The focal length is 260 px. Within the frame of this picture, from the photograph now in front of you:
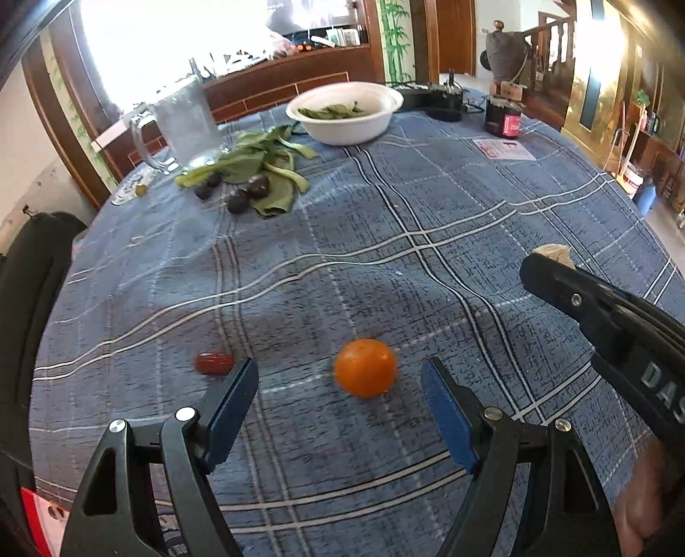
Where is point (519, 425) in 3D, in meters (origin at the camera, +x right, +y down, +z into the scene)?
(0.059, 0.044, 0.063)

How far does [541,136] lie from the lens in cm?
26.8

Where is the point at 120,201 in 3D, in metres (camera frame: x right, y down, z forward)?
(-0.406, -0.164, 0.343)

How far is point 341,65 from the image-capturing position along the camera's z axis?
2.309 ft

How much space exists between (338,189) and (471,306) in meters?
0.151

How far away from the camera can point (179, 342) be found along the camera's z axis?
0.170 metres

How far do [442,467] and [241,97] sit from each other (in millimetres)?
1070

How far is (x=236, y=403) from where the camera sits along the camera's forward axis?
85 millimetres

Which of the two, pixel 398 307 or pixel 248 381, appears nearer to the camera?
pixel 248 381

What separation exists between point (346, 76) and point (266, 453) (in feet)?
3.550

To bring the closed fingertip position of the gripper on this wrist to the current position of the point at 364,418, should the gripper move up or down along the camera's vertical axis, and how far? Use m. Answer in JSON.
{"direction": "down", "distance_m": 0.035}

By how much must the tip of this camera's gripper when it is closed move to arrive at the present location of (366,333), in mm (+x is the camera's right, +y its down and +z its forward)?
(16, -9, 26)

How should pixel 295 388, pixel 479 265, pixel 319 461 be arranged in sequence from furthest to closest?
pixel 479 265
pixel 295 388
pixel 319 461

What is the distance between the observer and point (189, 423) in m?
0.064

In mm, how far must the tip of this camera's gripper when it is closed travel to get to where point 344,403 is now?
29

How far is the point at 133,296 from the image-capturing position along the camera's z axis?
0.202 metres

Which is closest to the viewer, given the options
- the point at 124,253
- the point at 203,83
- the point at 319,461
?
the point at 319,461

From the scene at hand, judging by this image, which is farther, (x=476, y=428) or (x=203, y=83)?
(x=203, y=83)

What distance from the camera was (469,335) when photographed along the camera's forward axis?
0.470 feet

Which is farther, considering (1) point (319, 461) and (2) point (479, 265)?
(2) point (479, 265)

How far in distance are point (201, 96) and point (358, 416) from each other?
404 millimetres

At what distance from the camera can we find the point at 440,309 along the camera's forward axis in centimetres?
15.1

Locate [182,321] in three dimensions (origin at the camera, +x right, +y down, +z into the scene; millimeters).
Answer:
(-122, 24, 178)

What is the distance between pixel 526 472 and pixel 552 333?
9.0 centimetres

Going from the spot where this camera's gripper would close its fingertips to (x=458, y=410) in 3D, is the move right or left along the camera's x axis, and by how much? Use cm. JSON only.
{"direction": "right", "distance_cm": 3.9}

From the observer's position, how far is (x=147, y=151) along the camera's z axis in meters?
0.264

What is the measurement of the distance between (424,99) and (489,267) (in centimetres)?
32.5
